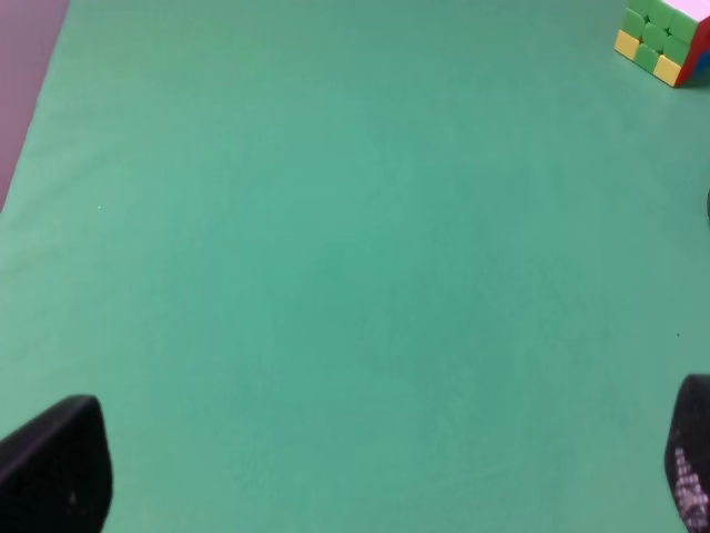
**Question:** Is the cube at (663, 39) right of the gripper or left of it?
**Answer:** right

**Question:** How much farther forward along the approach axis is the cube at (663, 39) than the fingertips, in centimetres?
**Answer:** 37.4 centimeters

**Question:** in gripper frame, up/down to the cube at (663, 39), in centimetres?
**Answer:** up 4.0 centimeters

